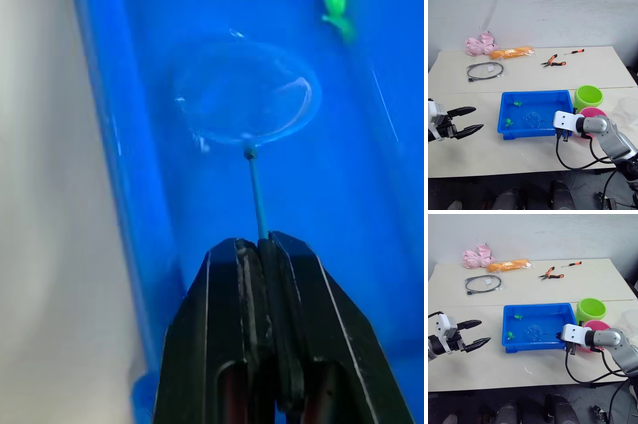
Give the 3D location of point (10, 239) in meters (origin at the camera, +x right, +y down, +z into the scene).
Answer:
(-0.080, 0.011, 0.141)

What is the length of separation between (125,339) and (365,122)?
17.5 cm

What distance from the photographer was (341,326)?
0.059m

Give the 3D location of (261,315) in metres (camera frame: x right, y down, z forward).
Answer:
(0.009, 0.019, 0.064)

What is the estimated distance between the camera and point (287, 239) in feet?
0.261

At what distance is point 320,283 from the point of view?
6.5cm

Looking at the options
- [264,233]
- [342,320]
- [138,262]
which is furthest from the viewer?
[264,233]

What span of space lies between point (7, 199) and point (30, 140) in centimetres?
2.8

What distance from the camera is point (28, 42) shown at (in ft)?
0.541

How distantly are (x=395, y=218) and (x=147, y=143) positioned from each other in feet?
0.503

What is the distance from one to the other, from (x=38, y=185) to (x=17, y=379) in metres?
0.075

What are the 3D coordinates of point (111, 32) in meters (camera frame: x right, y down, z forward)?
(-0.032, -0.057, 0.112)

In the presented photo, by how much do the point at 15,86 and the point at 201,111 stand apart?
3.29 inches

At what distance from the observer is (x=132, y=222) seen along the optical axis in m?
0.089

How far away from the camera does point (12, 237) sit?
141mm

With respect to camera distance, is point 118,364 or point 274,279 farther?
point 118,364

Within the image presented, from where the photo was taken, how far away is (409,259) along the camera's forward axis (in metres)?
0.187

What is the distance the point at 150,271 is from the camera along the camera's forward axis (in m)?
0.088

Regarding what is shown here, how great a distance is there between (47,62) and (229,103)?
0.087m

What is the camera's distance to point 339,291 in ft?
0.210

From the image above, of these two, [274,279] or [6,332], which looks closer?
[274,279]

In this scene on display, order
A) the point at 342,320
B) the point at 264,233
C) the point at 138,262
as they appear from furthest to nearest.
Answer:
1. the point at 264,233
2. the point at 138,262
3. the point at 342,320

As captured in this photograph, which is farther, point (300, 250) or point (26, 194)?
point (26, 194)
